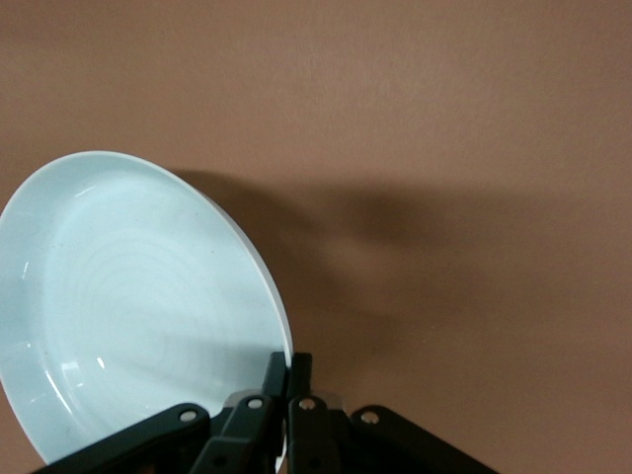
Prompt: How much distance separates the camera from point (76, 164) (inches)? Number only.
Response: 6.5

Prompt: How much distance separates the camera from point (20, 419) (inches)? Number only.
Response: 7.7

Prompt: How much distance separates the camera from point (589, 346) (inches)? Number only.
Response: 8.6

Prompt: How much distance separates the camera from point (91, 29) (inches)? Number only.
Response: 8.6

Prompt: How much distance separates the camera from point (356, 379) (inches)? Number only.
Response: 9.6

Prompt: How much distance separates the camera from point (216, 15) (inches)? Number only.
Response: 8.1

